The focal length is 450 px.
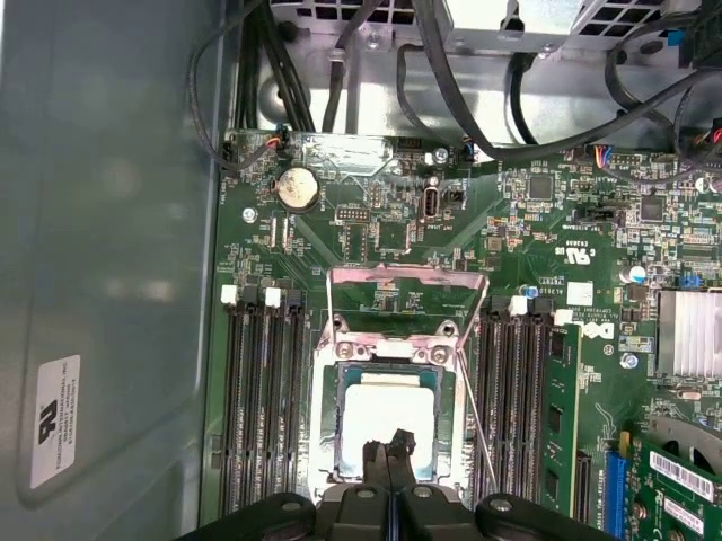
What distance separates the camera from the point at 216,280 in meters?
0.23

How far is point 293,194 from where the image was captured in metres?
0.22

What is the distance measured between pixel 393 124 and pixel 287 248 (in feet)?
0.29

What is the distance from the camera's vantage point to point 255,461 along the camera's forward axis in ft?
0.72

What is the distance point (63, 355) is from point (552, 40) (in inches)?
7.02

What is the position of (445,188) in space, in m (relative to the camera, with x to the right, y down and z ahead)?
(0.044, -0.045, 0.228)

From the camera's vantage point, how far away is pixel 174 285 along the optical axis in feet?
0.61

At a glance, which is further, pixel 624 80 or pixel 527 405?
pixel 624 80

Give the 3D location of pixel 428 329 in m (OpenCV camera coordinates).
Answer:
(0.035, 0.027, 0.226)

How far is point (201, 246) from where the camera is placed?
0.21m

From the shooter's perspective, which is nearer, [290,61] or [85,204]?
[85,204]

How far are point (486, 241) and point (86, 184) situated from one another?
0.574 ft

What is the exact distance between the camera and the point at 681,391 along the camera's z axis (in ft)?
0.73

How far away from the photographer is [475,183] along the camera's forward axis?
229mm

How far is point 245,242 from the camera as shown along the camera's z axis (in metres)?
0.23

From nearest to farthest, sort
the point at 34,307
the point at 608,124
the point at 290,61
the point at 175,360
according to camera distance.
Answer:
the point at 34,307, the point at 175,360, the point at 608,124, the point at 290,61

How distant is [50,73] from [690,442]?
248mm
